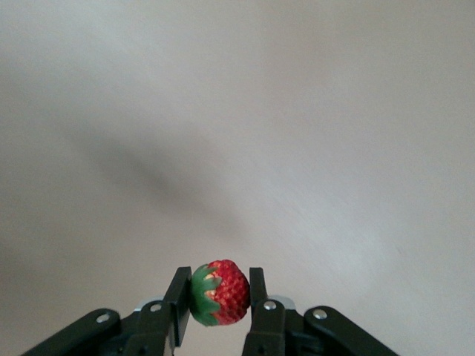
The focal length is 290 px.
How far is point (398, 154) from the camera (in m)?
0.311
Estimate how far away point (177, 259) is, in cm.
31.1
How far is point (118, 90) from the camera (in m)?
0.304
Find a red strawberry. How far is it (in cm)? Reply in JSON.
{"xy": [220, 285], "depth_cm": 13.2}
